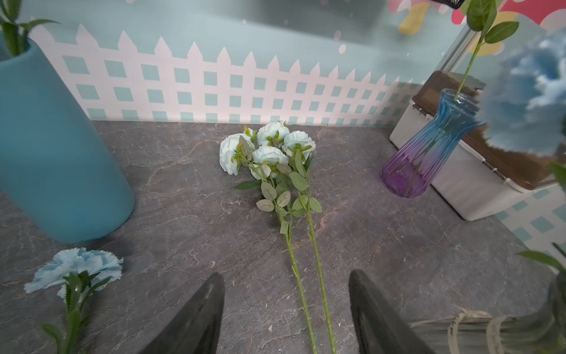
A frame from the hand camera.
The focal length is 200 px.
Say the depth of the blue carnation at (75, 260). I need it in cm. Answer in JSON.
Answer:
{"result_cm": 20.7}
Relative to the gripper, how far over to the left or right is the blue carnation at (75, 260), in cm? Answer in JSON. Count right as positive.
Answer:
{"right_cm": -22.1}
